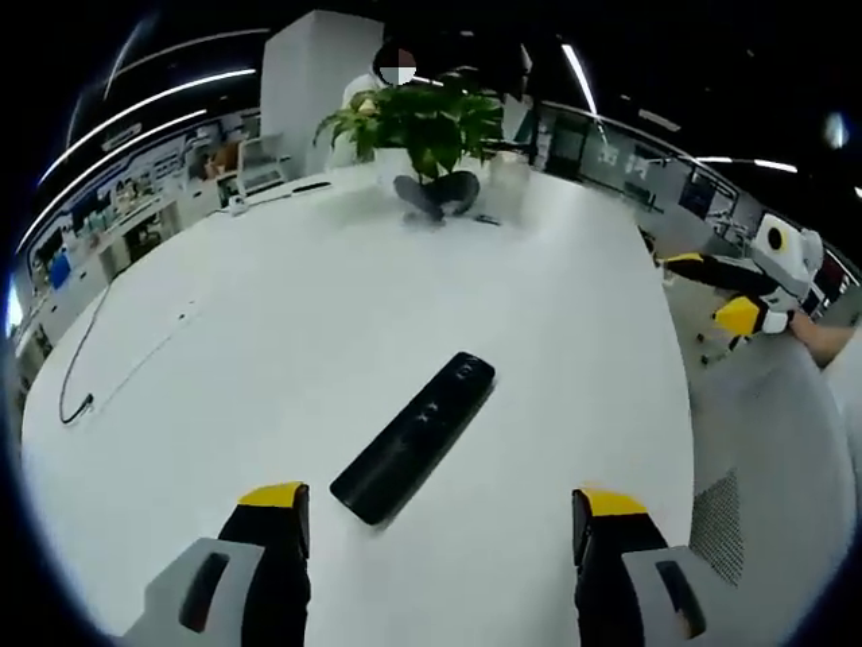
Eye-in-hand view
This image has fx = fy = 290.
How wide is the long black remote control at column 393, row 465 from the gripper's point of view (centimetres)? Number only. -> 4.1
What depth does the camera see the long black remote control at column 393, row 465 at (centimetres)? Number only. -> 16.3
